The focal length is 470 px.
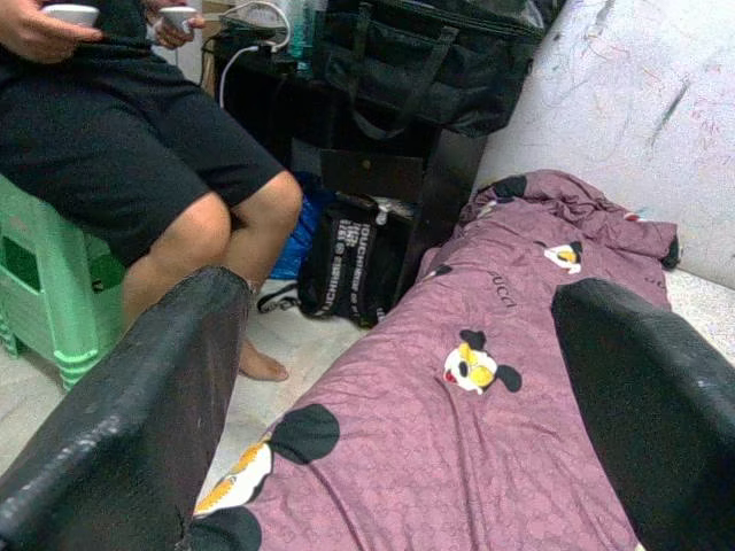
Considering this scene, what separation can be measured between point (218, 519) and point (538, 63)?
120.0 centimetres

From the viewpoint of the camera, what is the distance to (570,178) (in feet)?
3.963

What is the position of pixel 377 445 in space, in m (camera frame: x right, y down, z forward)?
(0.010, 0.205, 0.543)

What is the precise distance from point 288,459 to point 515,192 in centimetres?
94.6

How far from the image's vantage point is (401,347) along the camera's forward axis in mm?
704

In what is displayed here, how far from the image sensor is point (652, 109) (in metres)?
1.087

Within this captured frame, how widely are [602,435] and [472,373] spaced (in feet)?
2.031

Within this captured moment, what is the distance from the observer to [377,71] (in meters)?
0.959

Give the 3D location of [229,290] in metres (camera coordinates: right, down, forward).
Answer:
(-0.026, 0.004, 0.087)

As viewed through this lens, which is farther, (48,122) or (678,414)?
(48,122)

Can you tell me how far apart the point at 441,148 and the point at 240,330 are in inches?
39.60

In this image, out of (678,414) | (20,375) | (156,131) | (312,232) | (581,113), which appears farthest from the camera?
(312,232)

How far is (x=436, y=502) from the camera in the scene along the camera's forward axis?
49.6 centimetres

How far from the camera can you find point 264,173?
89.3 centimetres

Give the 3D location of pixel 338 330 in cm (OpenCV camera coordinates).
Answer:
(-8.5, 16.9, 131.7)

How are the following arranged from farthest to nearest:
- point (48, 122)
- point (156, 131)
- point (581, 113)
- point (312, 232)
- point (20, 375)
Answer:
point (312, 232) → point (581, 113) → point (20, 375) → point (156, 131) → point (48, 122)

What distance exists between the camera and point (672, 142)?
3.582ft

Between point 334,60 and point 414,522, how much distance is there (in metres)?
0.893

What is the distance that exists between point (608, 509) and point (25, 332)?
1089 mm

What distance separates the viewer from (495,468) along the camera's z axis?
0.541 m

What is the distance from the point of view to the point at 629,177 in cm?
116.2

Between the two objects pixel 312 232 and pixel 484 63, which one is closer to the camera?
pixel 484 63

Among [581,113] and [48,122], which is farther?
[581,113]
